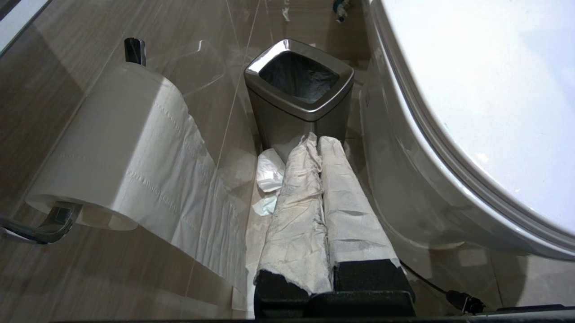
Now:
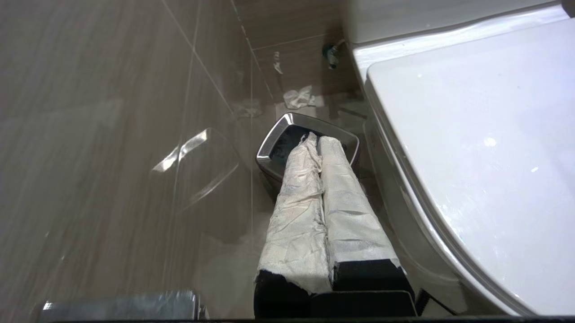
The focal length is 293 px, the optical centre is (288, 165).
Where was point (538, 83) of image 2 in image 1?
[553, 11]
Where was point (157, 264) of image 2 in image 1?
[102, 45]
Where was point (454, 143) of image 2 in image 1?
[455, 51]
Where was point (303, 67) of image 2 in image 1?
[311, 20]
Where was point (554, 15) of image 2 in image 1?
out of view
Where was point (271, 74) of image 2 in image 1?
[277, 20]
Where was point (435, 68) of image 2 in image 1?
out of view
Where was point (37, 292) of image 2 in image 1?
out of view
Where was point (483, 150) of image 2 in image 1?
[485, 60]
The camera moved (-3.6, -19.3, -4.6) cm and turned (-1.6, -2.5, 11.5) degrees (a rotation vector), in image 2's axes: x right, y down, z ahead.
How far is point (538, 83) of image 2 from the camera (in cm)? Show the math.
Same point in image 1: (553, 11)
Lens distortion: small
With the camera's turn undone = (553, 11) rotated by (1.6, 2.5, -11.5) degrees = (543, -60)
Shift in y = -60 - 83 = -143 px
Pixels from centre = -60 - 165 = -225 px
Depth = (focal length * move down - pixels from centre * move ahead) / shift = (293 * (-19.3) - (-225) * (-4.6)) / (-143) = (-5654.9 - 1035) / (-143) = -6689.9 / (-143) = 46.8 cm
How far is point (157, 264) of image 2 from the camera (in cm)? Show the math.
Same point in image 1: (102, 45)
Lens distortion: small
With the camera's turn undone = (102, 45) rotated by (1.6, 2.5, -11.5) degrees = (97, 77)
Shift in y = 77 - 264 = -187 px
Pixels from centre = 77 - 165 = -88 px
Depth = (focal length * move down - pixels from centre * move ahead) / shift = (293 * (-19.3) - (-88) * (-4.6)) / (-187) = (-5654.9 - 404.8) / (-187) = -6059.7 / (-187) = 32.4 cm
